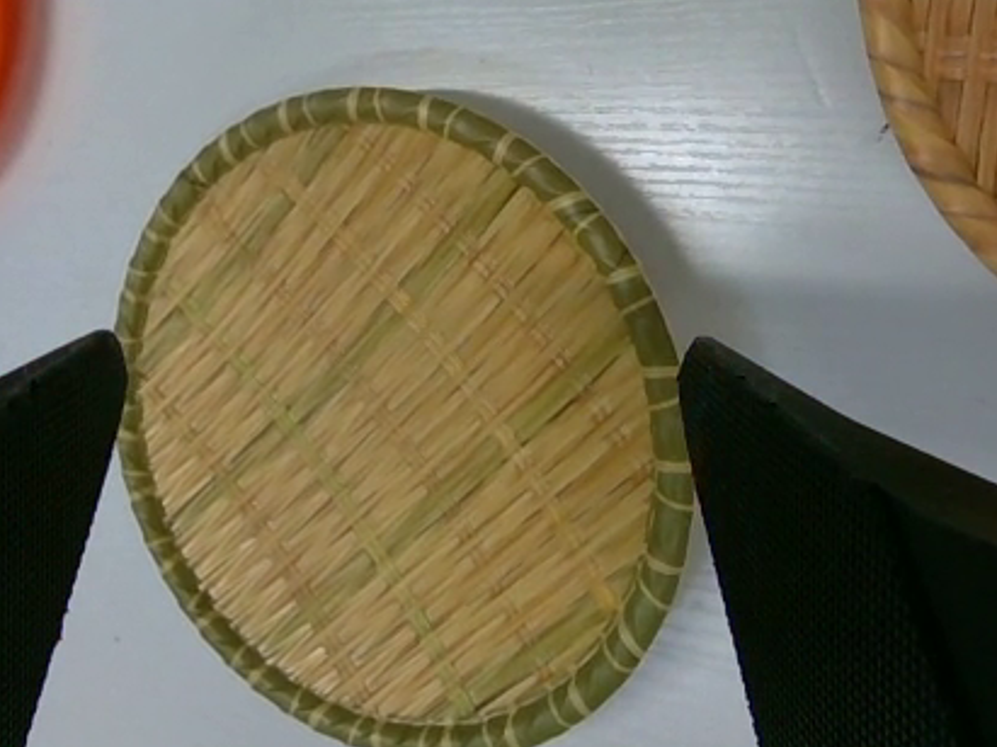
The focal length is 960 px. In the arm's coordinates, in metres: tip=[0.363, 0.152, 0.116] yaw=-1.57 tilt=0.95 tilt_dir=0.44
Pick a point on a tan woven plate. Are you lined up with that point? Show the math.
Tan woven plate: pixel (403, 559)
Spot straight below the gripper: (594, 303)
Offset right in the image ≈ -0.057 m
Offset up in the image ≈ -0.074 m
Image right, in the arm's axes = (cos(yaw), sin(yaw)) = (cos(-1.57), sin(-1.57)) = (0.001, -1.000)
Image up, in the arm's axes = (-sin(yaw), cos(yaw)) = (1.000, 0.001)
Move = offset right × image right + offset up × image up = -0.057 × (0.001, -1.000) + (-0.074) × (1.000, 0.001) = (-0.074, 0.057) m
New position = tip + move = (0.363, 0.152) + (-0.074, 0.057) = (0.289, 0.209) m
Length of the move = √((-0.074)² + 0.057²) = 0.093 m
Lined up (within 0.02 m)? 0.093 ≥ 0.02, so no
